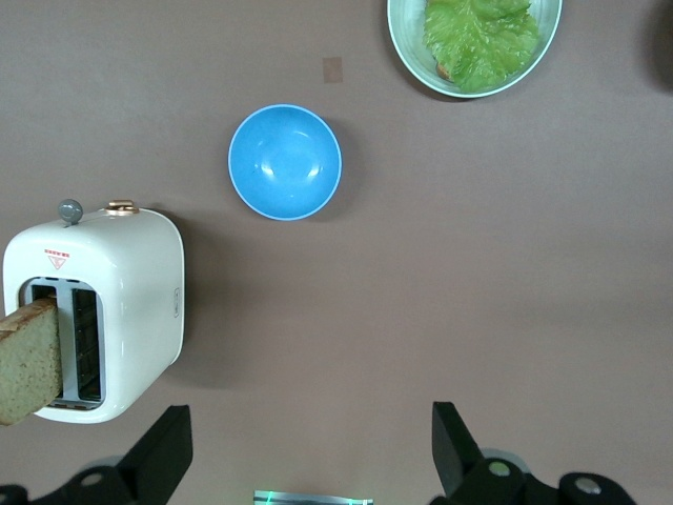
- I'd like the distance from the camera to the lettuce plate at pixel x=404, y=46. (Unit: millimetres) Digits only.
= 481
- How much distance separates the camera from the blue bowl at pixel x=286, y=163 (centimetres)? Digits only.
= 52.2
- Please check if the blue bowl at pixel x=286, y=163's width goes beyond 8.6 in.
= nope
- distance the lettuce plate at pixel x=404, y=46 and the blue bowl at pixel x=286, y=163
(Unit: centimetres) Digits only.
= 19.9
